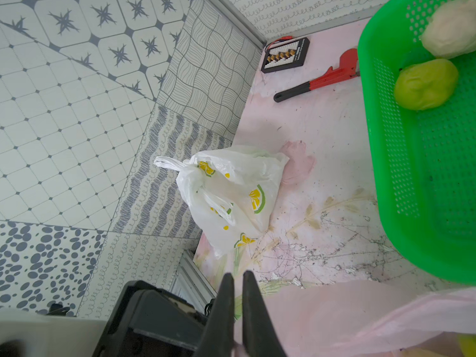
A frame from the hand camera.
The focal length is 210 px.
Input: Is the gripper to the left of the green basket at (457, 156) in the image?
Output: yes
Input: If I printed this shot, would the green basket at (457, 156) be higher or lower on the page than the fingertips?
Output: higher
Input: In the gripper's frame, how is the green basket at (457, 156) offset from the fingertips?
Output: right: 31.1 cm; down: 3.9 cm; forward: 21.2 cm
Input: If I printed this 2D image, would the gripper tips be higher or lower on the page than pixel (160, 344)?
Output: higher
